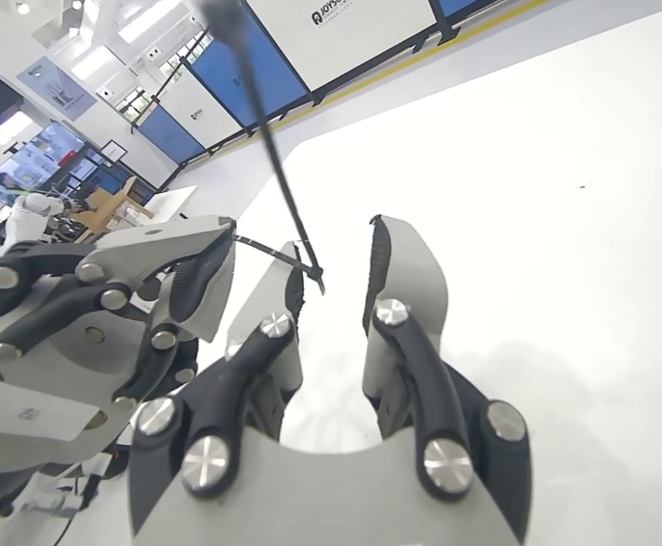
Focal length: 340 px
<question>I'd like the distance from the camera to the spot at pixel (416,110).
A) 1.4 m
B) 0.4 m
C) 2.6 m
D) 0.8 m</question>
<answer>B)</answer>
<question>Camera-to-spot at pixel (96,106) range?
A) 4.1 m
B) 1.9 m
C) 8.9 m
D) 18.9 m</question>
<answer>A)</answer>
<question>Estimate the distance from the camera to the spot at pixel (517,17).
A) 1.6 m
B) 1.1 m</question>
<answer>A)</answer>
<question>What depth would a depth sensor at the camera report for the spot at pixel (311,7)?
A) 0.6 m
B) 1.5 m
C) 2.2 m
D) 0.9 m</question>
<answer>C)</answer>
<question>Estimate depth: the spot at pixel (298,35).
A) 3.9 m
B) 2.4 m</question>
<answer>B)</answer>
